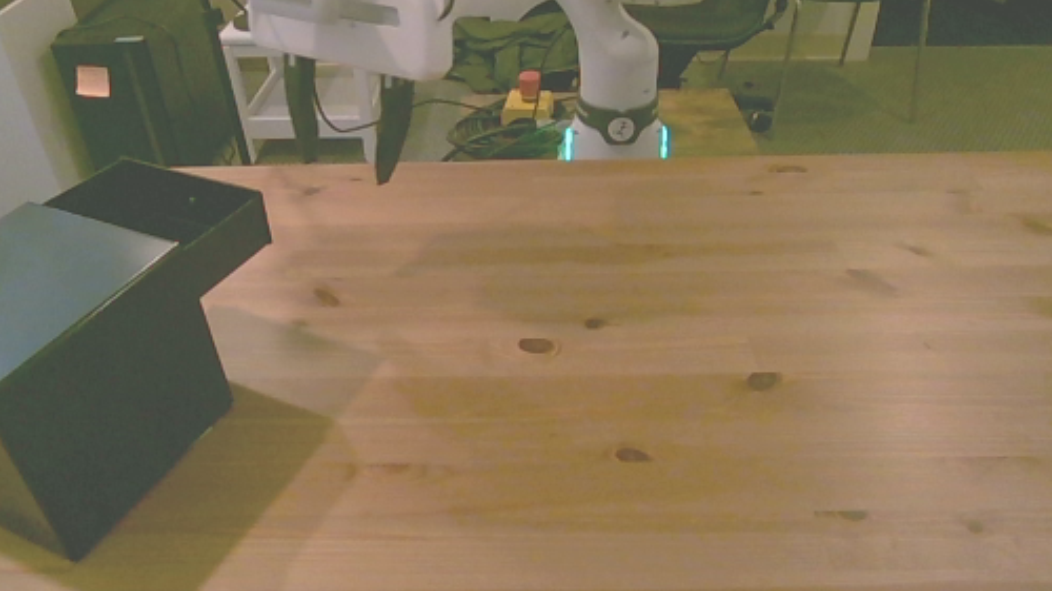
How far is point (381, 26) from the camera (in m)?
0.646
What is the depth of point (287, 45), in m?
0.705
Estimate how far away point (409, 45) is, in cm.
63.7
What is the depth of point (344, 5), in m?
0.664
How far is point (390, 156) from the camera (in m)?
0.699
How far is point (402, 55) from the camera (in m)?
0.643
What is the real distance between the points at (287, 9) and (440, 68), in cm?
15.4
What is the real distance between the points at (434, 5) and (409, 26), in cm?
2.6
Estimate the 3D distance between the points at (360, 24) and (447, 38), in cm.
7.3
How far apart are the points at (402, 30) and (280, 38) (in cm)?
13.3
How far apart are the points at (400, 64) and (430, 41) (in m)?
0.034
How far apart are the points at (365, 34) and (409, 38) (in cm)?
4.4
